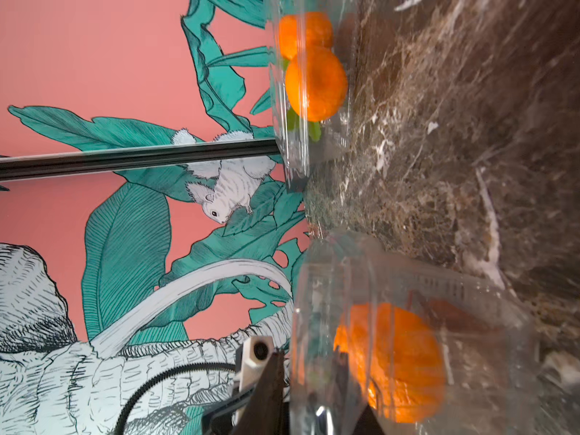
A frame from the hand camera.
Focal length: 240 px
Q: if the hand moves 90 millimeters straight ahead, does it still fall short of the orange near (323, 77)
A: Yes
Q: Sideways and up-down adjustment to point the claw at the orange near (323, 77)?
A: Shift 16 millimeters right and 100 millimeters up.
Q: Left or right of the claw is the container near (480, 325)?
A: That's right.
Q: Distance from the jaw tips to the container near (480, 325) along the approach axis?
A: The container near (480, 325): 30 millimeters.
